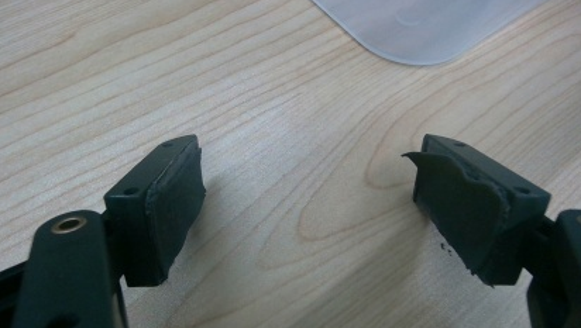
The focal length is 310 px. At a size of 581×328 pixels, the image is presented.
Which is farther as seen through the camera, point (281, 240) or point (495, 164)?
point (281, 240)

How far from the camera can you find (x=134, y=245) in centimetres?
6.6

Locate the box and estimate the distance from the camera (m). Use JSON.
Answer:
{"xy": [418, 23], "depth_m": 0.141}

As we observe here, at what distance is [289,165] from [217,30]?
7.4cm

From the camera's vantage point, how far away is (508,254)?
0.068m

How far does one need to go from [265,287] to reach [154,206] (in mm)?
47

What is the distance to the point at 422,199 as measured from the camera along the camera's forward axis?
0.334 ft

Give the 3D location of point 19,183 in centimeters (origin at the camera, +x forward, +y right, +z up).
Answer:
(10.7, -9.6, -0.7)

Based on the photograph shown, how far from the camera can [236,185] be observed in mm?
108

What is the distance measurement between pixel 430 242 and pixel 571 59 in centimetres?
11.2

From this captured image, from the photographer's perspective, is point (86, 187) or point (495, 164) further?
point (86, 187)

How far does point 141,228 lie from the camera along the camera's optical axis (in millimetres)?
64

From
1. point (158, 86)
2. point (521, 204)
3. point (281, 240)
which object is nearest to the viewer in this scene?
point (521, 204)

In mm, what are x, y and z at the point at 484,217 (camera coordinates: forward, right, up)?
(69, 44, -12)

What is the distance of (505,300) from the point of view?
0.307ft

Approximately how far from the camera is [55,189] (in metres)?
0.106

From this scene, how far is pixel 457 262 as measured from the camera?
9.8cm
